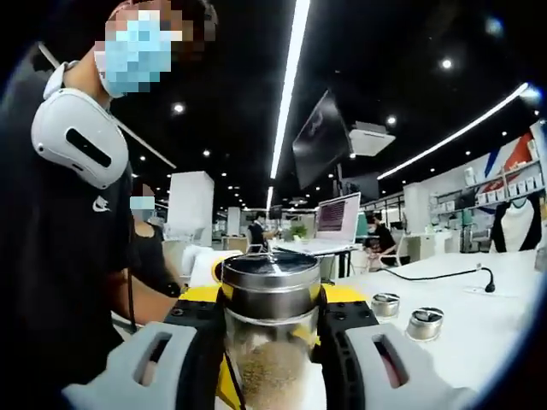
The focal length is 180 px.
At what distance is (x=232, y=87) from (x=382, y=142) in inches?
108.17

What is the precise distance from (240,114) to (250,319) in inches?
130.59

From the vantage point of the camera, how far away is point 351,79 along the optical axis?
6.352 feet

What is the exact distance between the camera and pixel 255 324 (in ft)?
0.248

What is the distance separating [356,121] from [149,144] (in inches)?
181.52

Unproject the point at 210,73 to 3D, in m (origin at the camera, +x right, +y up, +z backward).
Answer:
(-0.847, 1.826, -1.894)

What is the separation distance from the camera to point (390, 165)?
4211 millimetres

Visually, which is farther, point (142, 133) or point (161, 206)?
point (161, 206)

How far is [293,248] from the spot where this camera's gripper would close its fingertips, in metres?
0.662

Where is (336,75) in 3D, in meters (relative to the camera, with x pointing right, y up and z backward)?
(0.891, 1.800, -1.913)

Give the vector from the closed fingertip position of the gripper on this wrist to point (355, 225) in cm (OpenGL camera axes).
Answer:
(35.0, -3.5, -58.9)

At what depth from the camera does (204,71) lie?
1842 millimetres

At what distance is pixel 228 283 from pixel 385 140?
11.623 ft

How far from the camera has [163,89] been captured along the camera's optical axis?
202.7 centimetres

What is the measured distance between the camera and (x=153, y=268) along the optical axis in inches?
29.14

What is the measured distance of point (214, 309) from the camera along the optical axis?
72mm

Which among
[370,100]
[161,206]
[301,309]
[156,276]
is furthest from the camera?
[161,206]

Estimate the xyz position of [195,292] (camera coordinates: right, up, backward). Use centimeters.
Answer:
(-4.3, -4.9, -8.6)

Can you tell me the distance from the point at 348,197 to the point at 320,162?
224mm

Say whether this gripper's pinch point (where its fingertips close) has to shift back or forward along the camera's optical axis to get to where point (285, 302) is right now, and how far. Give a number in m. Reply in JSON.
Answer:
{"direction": "back", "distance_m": 0.052}

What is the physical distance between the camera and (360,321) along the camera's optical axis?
61 mm

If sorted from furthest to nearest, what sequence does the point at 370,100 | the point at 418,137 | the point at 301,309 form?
the point at 418,137 > the point at 370,100 > the point at 301,309

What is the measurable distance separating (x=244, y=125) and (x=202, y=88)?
118.9 centimetres

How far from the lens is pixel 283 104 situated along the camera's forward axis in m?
2.040

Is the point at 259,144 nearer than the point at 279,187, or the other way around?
the point at 259,144

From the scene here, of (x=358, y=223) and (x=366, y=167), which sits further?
(x=366, y=167)

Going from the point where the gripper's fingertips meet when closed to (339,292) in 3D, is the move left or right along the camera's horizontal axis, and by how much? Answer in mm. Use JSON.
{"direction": "right", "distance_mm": 28}
